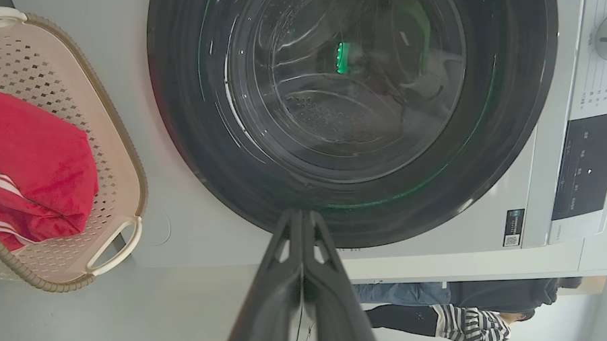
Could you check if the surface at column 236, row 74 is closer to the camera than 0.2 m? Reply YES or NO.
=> NO
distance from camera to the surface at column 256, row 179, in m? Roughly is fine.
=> Approximately 0.45 m.
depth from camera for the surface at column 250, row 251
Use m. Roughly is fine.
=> Roughly 0.50 m from the viewpoint.
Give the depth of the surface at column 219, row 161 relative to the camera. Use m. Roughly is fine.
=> 0.44 m.
